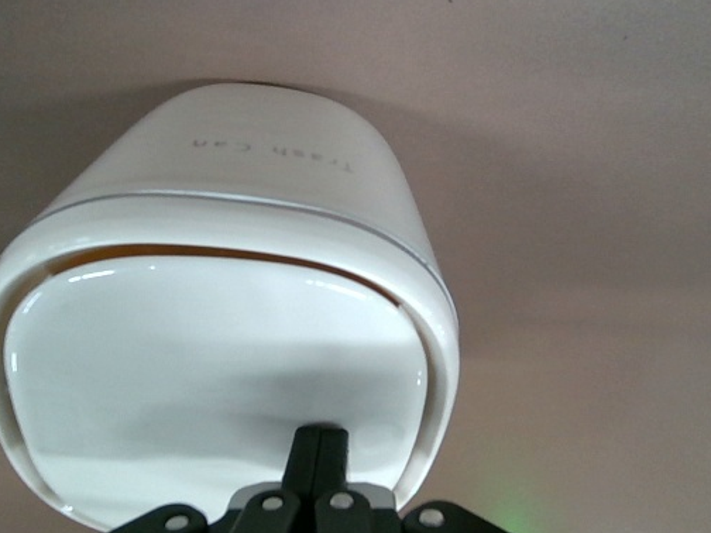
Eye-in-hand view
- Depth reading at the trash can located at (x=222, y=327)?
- Approximately 5.3 inches.
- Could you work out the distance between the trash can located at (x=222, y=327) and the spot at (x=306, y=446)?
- My estimate is 1.5 inches.
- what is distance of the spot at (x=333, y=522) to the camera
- Roughly 4.1 inches.
